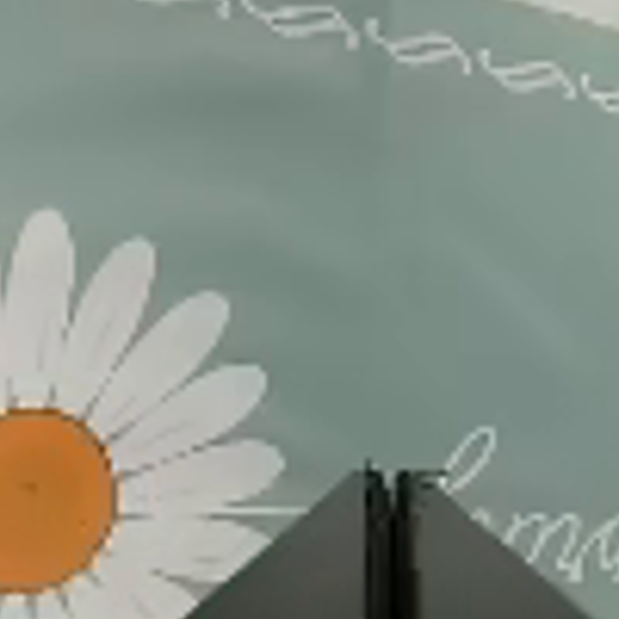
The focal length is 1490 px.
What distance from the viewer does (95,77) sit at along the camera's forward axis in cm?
31.8

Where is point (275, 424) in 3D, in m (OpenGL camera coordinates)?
(-0.008, -0.026, -0.339)

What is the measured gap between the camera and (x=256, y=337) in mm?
337

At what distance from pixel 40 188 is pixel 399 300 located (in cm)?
9.3

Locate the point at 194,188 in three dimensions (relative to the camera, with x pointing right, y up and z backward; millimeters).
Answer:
(-25, 27, -330)

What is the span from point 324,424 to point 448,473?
3.8 cm

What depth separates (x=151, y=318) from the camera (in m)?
0.323

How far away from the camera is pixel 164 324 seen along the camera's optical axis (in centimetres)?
32.5

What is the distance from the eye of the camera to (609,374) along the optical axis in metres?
0.392

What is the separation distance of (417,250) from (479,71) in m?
0.050

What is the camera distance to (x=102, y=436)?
1.038 ft

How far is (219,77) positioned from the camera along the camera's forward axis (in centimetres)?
33.3

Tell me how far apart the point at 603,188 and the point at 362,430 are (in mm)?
99

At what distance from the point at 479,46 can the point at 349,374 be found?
0.091 meters

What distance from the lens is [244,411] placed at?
0.335 m

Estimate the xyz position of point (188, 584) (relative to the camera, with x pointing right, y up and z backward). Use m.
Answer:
(-0.026, -0.060, -0.326)

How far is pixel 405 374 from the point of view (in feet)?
1.173

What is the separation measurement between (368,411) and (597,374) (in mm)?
73
